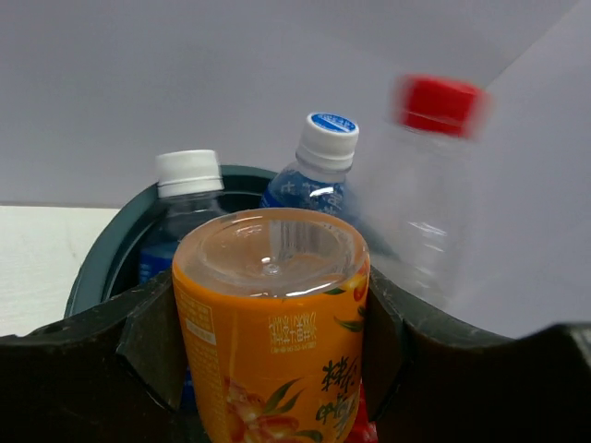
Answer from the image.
Is the point at <379, 289> at less than 0.3 meters from the camera? Yes.
Is the point at <160, 302> at less than 0.2 meters from the camera? Yes.
Is the point at <174, 41> at less than 0.45 meters from the camera? Yes.
Is the point at <296, 43> at less than 0.5 meters from the camera? Yes.
Is the point at <386, 287> at less than 0.05 meters from the camera? No.
Is the point at <424, 332> at less than 0.04 meters from the camera? No.
